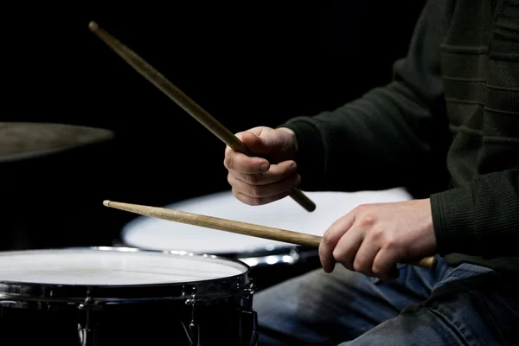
**How much distance separates the camera from the drumstick near [235, 227]?
(1) 3.7 m
(2) 1.7 m
(3) 1.2 m
(4) 2.5 m**
3

**In the actual world, the spot at pixel [176, 236] is how far from the spot at pixel [100, 292]?
(1) 2.2 m
(2) 1.1 m
(3) 4.3 m
(4) 0.6 m**
4

**I'd like the distance from the camera to the spot at pixel [470, 122].
(1) 0.6 m
(2) 1.3 m
(3) 0.3 m**
2

**ok so the spot at pixel [100, 292] and the spot at pixel [400, 81], which one is further away from the camera in this shot
(1) the spot at pixel [400, 81]
(2) the spot at pixel [100, 292]**
1

**Looking at this photo, what's the depth of the spot at pixel [176, 236]?
(1) 0.6 m
(2) 1.0 m
(3) 2.8 m
(4) 1.6 m**
4

